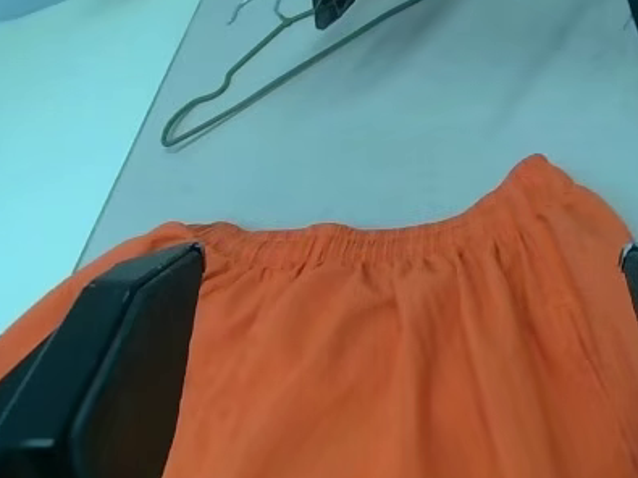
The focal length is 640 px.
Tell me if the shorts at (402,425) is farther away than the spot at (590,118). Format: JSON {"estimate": false}
